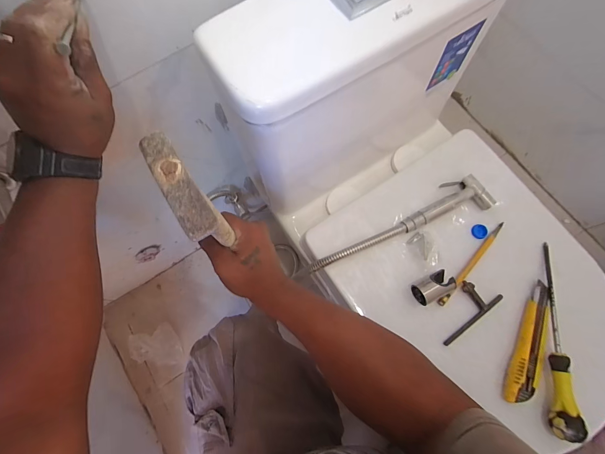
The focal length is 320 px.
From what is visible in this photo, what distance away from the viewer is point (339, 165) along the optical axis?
1.789ft

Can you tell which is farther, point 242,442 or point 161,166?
point 242,442

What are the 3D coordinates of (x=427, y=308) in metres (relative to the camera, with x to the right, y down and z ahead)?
(0.173, 0.113, 0.441)

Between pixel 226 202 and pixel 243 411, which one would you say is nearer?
pixel 243 411

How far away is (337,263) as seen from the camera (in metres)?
0.455

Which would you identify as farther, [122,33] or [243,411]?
[243,411]

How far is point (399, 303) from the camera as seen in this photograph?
17.58 inches

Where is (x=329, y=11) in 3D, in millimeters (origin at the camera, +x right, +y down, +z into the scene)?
(26, -205, 297)

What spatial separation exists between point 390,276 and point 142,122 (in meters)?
0.405

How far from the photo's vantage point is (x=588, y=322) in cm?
46.0

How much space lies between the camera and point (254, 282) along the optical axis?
36.0cm

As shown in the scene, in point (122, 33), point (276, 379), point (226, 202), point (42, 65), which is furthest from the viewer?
point (226, 202)

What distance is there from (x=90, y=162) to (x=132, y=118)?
14.2 cm

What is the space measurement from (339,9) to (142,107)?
0.274 metres

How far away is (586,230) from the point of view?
0.891m

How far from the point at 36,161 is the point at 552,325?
61.4 cm

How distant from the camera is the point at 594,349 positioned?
461mm

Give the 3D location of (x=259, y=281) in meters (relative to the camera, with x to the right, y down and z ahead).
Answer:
(-0.050, 0.062, 0.359)

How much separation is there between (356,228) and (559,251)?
0.284 metres

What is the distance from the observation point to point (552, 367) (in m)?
0.414

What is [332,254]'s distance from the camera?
0.459 meters

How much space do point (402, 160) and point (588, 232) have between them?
0.735 m

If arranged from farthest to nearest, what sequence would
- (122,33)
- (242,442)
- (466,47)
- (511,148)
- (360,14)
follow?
(511,148) > (242,442) > (466,47) > (122,33) > (360,14)
